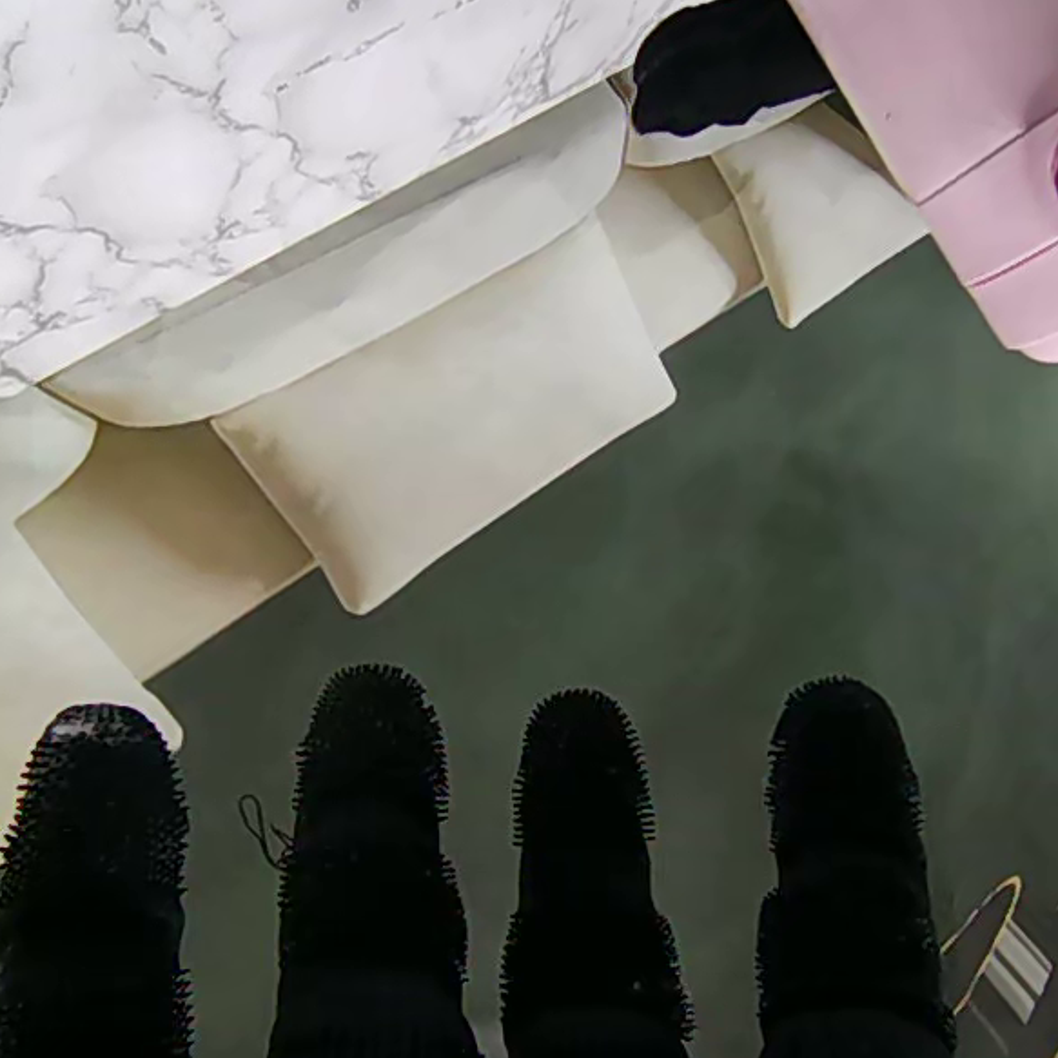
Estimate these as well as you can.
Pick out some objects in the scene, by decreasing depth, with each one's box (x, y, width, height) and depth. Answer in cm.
1. cream cushion: [711, 103, 216, 224]; 80.7 cm
2. cream cushion: [597, 160, 165, 192]; 76.3 cm
3. cream cushion: [214, 220, 461, 393]; 64.3 cm
4. cream cushion: [47, 83, 577, 343]; 62.1 cm
5. cream cushion: [18, 423, 294, 258]; 56.9 cm

